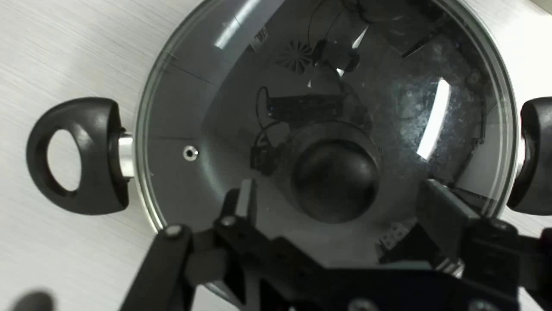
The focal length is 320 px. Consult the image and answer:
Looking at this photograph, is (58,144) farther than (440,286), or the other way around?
(58,144)

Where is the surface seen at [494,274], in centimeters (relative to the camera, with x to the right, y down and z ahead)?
(5.9, 3.2, 8.7)

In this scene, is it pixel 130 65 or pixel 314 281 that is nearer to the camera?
pixel 314 281

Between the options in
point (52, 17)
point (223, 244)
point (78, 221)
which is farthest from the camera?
point (78, 221)

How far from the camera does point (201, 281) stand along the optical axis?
0.11 m

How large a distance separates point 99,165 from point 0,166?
8.37 inches

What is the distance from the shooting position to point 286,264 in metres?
0.09

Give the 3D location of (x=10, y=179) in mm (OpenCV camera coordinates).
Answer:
(-277, 23, 329)

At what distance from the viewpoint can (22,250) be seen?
1.144 feet

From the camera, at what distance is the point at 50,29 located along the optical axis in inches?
11.57

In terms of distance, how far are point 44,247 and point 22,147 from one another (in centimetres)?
11.3

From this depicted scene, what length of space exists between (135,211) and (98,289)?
0.11 m

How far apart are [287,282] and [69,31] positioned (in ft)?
1.06

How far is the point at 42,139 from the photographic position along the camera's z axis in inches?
8.07

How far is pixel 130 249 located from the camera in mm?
345

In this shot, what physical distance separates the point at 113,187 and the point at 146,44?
0.15 meters

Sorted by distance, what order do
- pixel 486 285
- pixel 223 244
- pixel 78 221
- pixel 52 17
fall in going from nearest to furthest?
pixel 486 285 → pixel 223 244 → pixel 52 17 → pixel 78 221

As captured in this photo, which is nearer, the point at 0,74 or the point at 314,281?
the point at 314,281

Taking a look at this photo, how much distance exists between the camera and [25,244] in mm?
347

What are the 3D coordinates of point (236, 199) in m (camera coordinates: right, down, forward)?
(-0.018, 0.018, 0.136)

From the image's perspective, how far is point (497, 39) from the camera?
0.954 ft

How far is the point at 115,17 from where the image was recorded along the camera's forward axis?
0.955ft

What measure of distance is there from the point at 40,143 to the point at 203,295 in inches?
9.11
